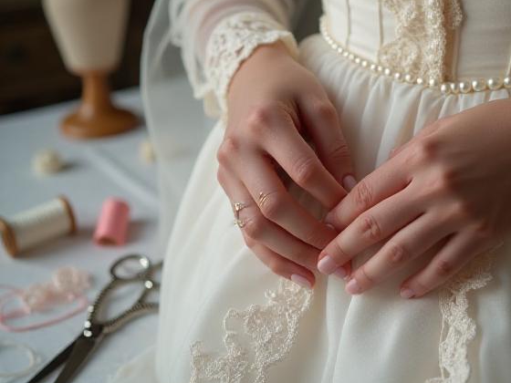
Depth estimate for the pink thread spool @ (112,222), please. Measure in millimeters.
998
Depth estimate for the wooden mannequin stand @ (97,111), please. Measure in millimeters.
1229
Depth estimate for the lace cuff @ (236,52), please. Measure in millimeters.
802
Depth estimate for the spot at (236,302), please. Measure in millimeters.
731
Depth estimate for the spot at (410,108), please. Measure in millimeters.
734
